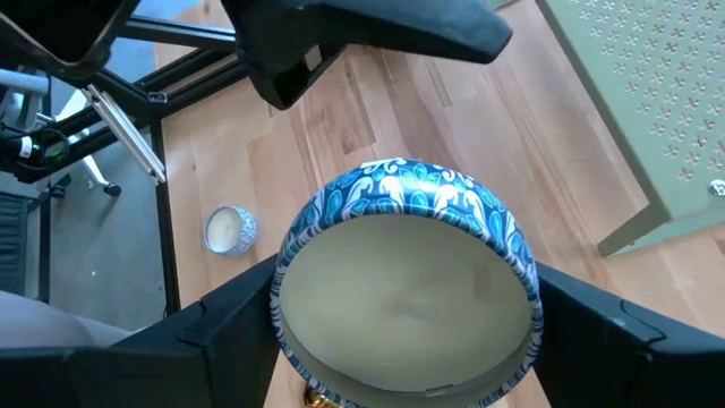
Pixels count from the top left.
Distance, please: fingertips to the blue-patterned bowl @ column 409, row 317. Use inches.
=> I estimate 0.7 in.
